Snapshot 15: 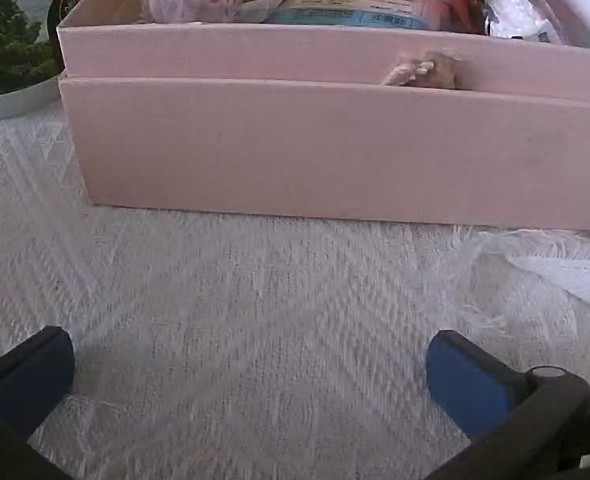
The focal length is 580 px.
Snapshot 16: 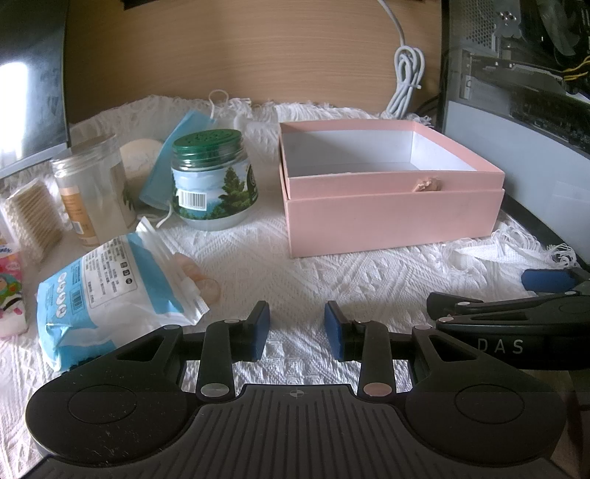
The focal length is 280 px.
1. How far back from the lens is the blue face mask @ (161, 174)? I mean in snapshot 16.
264 mm
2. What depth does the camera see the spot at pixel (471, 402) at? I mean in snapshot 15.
112 mm
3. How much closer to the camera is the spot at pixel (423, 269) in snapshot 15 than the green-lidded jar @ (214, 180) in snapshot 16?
34 mm
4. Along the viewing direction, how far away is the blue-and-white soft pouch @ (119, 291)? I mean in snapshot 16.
124 mm
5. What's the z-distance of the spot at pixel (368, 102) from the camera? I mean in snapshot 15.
163 mm
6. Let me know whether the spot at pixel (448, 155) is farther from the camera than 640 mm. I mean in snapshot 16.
Nope
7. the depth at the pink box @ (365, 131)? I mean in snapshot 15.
170 mm
